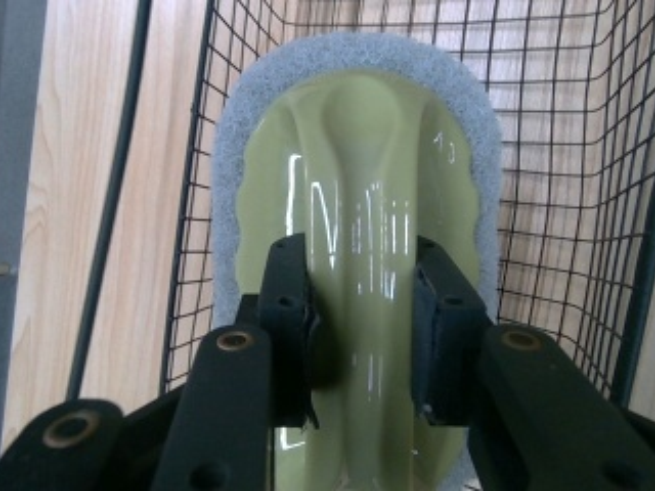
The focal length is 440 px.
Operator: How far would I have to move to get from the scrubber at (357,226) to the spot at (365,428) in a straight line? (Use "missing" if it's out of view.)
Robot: 38 mm.
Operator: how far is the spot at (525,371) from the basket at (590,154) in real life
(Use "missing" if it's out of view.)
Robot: 155 mm.
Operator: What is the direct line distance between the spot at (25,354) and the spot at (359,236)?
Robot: 337 mm.
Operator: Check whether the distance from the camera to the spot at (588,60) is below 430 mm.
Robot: Yes.
